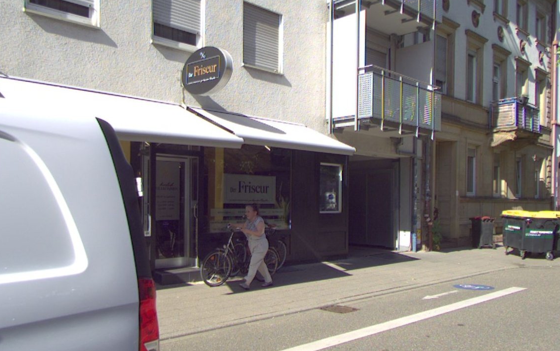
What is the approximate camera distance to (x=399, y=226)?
15573 millimetres

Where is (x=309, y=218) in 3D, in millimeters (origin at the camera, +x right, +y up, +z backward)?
(714, -980, -11818)

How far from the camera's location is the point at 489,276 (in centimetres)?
1130

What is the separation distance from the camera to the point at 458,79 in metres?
17.7

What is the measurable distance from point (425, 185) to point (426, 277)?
219 inches

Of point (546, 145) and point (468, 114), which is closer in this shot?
point (468, 114)

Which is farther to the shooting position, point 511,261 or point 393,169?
point 393,169

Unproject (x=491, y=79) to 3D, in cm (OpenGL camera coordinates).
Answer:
(782, 342, -1956)

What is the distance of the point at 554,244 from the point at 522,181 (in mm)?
7927

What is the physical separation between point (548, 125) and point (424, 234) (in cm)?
1191

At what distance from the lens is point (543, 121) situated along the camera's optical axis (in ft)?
67.3

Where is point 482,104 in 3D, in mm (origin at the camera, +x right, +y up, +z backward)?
(7261, 2446, -18848)

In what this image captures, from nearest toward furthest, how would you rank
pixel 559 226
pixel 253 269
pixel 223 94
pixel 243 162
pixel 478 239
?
pixel 253 269 → pixel 223 94 → pixel 243 162 → pixel 559 226 → pixel 478 239

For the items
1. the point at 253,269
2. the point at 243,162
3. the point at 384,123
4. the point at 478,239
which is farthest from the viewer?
the point at 478,239

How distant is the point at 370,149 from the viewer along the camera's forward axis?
1407 cm

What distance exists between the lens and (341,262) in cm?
1208

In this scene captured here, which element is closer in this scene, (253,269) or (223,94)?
(253,269)

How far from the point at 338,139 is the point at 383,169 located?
224 inches

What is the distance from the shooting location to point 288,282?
9.22 m

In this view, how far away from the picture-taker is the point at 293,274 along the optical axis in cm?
1015

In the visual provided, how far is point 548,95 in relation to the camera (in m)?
24.1

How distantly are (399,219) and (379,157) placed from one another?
2077 millimetres

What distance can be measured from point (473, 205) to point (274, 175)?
999 centimetres
